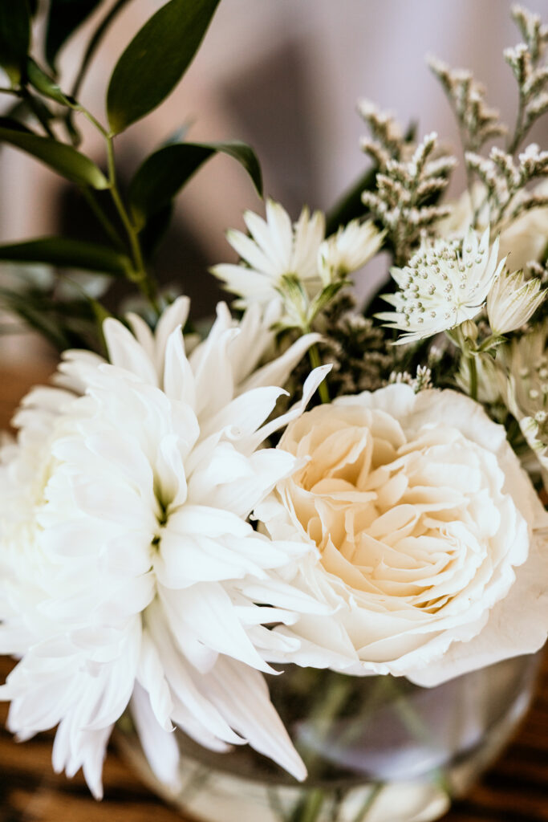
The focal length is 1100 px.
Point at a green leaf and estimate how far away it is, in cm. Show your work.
Pixel: (178, 172)
Edge pixels: (129, 194), (249, 146)
Size in pixels = √((249 - 129)² + (194 - 146)²) = 129 px
True size ≈ 4.0 cm
Depth = focal length × true size / size in pixels = 1100 × 4.0 / 129 = 34.1 cm
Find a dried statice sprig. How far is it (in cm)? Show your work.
Pixel: (405, 182)
Edge pixels: (390, 115), (410, 254)
Size in pixels = √((410 - 390)² + (254 - 115)²) = 140 px
True size ≈ 4.0 cm
Depth = focal length × true size / size in pixels = 1100 × 4.0 / 140 = 31.4 cm
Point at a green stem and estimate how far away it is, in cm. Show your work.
Pixel: (130, 232)
Edge pixels: (107, 136), (156, 312)
Size in pixels = √((156 - 107)² + (312 - 136)²) = 183 px
True size ≈ 6.0 cm
Depth = focal length × true size / size in pixels = 1100 × 6.0 / 183 = 36.1 cm
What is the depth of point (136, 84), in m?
0.324
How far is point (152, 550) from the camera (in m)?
0.301
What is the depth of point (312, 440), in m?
0.298
